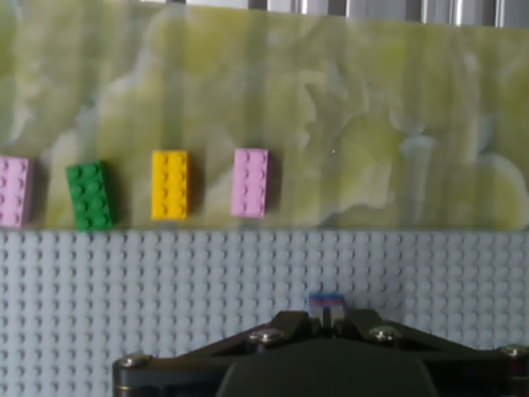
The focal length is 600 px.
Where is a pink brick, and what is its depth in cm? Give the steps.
Location: (250, 158)
Edges: (247, 217), (251, 150)
Span in pixels = sqrt((251 - 247)^2 + (217 - 150)^2) = 67 px
Physical span: about 3.3 cm
Distance = focal length * physical span / span in pixels = 600 * 3.3 / 67 = 29.6 cm
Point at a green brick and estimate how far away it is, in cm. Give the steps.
Location: (85, 175)
Edges: (84, 163), (96, 230)
Span in pixels = sqrt((96 - 84)^2 + (230 - 163)^2) = 68 px
Physical span: about 3.2 cm
Distance = focal length * physical span / span in pixels = 600 * 3.2 / 68 = 28.2 cm
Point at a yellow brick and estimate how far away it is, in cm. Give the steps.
Location: (168, 159)
Edges: (170, 152), (170, 218)
Span in pixels = 218 - 152 = 66 px
Physical span: about 3.2 cm
Distance = focal length * physical span / span in pixels = 600 * 3.2 / 66 = 29.1 cm
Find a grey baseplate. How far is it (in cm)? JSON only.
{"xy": [37, 303], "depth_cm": 28.7}
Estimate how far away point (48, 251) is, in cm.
28.8
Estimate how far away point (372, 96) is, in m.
0.30
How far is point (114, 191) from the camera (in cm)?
29.2
